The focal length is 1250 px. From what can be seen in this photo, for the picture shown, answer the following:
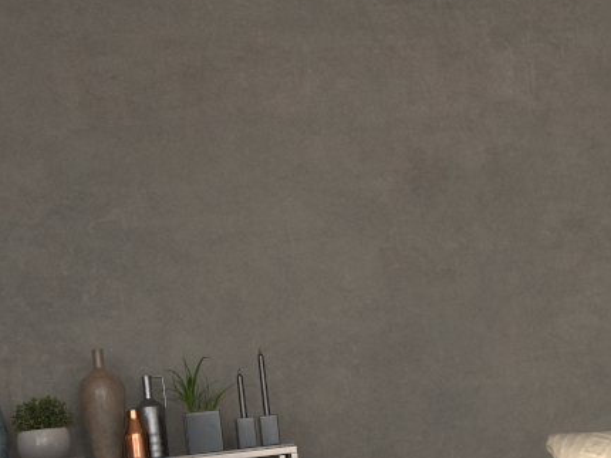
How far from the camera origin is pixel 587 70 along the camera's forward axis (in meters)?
4.47

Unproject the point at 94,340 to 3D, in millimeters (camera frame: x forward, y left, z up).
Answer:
(4027, 673, -357)

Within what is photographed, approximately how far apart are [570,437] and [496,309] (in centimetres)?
262

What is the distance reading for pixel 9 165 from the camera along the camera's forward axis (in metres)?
4.10

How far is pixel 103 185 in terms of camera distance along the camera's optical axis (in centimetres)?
413

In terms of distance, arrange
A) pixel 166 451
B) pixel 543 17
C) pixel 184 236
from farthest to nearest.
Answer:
1. pixel 543 17
2. pixel 184 236
3. pixel 166 451

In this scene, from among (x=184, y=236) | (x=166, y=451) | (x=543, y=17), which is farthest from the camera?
(x=543, y=17)

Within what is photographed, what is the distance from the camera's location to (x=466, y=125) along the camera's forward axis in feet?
14.3

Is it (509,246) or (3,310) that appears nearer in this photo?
(3,310)

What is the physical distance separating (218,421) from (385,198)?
97 centimetres

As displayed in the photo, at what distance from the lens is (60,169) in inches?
162

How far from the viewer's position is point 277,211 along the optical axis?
420cm

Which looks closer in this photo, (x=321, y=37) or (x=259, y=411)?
(x=259, y=411)

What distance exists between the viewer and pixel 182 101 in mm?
4223

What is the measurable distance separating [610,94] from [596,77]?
0.08m

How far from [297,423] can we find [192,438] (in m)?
0.40

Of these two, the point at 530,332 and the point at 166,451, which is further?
the point at 530,332

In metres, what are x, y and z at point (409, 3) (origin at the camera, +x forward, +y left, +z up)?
(4.41, -0.36, 0.76)

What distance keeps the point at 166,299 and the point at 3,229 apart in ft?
1.82

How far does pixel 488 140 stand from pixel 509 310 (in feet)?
1.94

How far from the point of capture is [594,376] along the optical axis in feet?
14.0

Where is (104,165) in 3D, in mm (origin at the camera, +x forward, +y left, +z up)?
(4140, 646, 198)

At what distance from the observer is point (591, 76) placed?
447 centimetres
